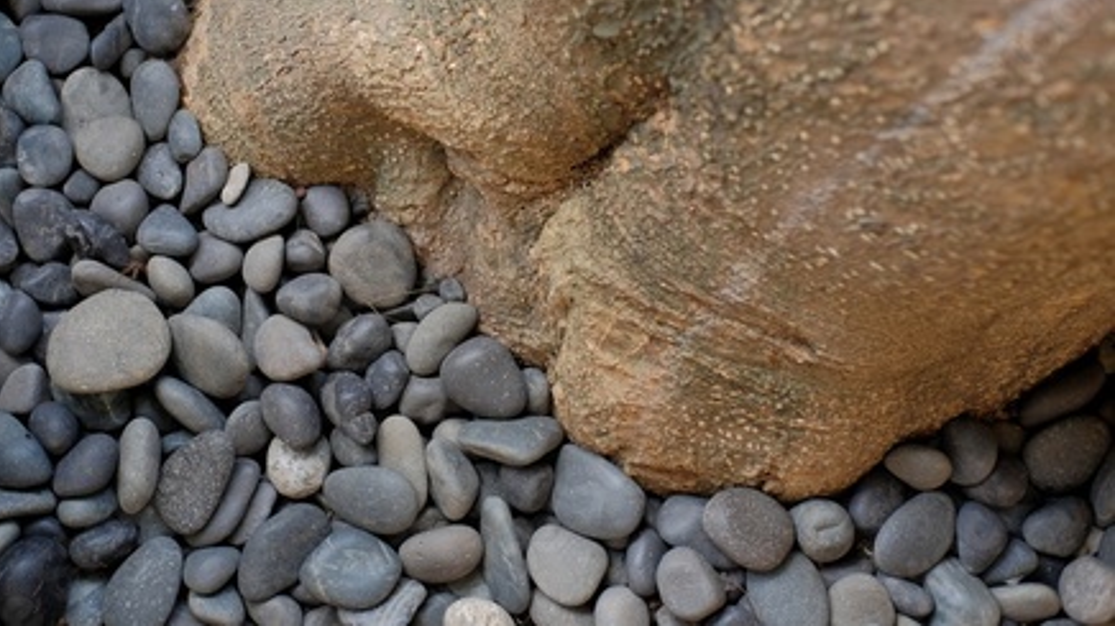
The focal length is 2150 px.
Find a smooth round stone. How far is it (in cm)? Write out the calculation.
Location: (108, 343)
Opposite edges: (47, 366), (164, 323)
Apparent size = √((164 - 47)² + (366 - 323)²) = 125 px
Actual size ≈ 4.9 cm
Distance from the camera = focal length · actual size / apparent size = 2150 · 4.9 / 125 = 84.3 cm
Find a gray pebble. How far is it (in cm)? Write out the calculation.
Location: (594, 496)
Opposite edges: (556, 461), (632, 530)
Apparent size = √((632 - 556)² + (530 - 461)²) = 103 px
Actual size ≈ 4.0 cm
Distance from the camera = focal length · actual size / apparent size = 2150 · 4.0 / 103 = 83.5 cm
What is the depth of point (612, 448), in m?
0.832
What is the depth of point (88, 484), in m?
0.830
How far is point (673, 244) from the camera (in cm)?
76.1
